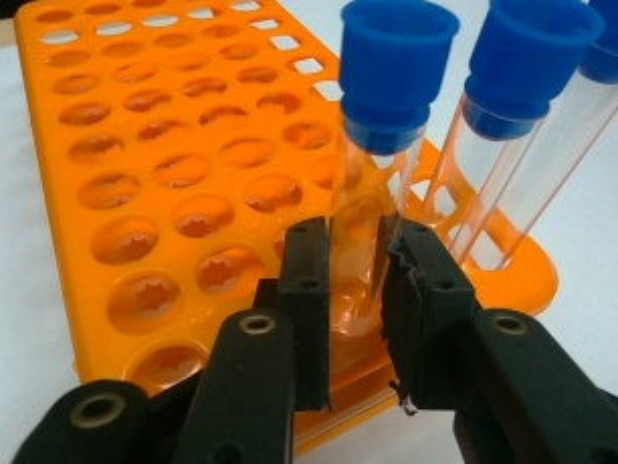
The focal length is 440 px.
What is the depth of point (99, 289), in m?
0.112
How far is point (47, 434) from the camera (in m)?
0.053
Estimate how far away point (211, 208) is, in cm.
13.6
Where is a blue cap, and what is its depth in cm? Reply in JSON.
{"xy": [396, 101], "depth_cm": 5.2}
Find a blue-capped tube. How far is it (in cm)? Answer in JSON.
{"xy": [376, 164], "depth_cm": 6.1}
